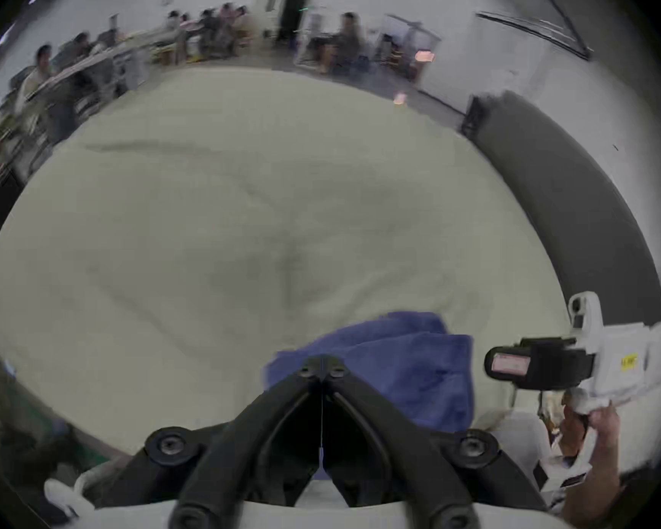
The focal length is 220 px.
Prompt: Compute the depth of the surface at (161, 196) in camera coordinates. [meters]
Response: Roughly 0.278 meters

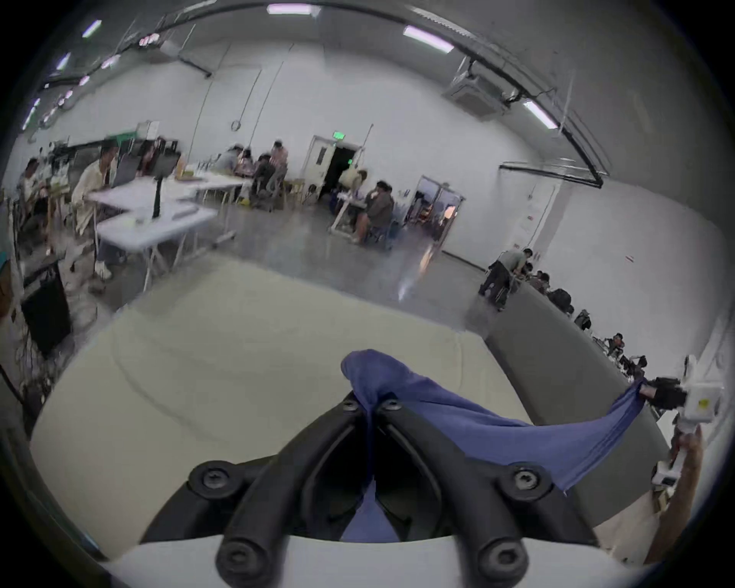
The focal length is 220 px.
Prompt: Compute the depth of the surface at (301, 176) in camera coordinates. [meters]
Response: Roughly 5.712 meters

